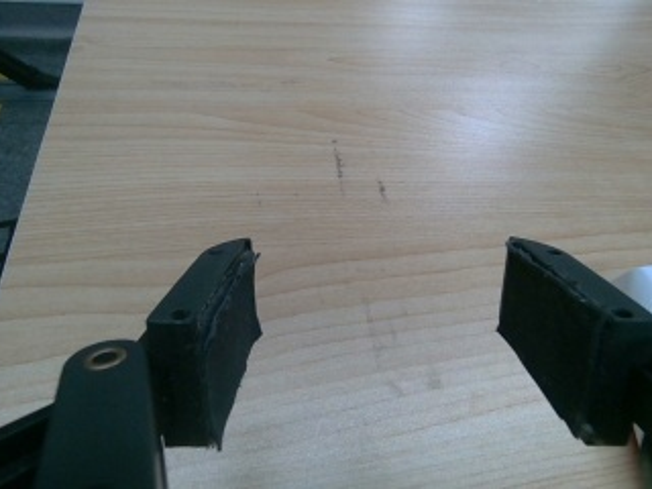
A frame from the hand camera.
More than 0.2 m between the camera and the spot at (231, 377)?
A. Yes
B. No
B.
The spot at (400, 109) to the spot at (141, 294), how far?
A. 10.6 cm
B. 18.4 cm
B.
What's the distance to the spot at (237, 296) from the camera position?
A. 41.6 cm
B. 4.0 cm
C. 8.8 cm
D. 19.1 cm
C.
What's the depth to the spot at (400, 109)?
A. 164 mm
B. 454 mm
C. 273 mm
C.
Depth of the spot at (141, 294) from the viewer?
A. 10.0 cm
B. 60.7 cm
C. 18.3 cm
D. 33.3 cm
C.
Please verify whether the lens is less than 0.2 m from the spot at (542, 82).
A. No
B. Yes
A.
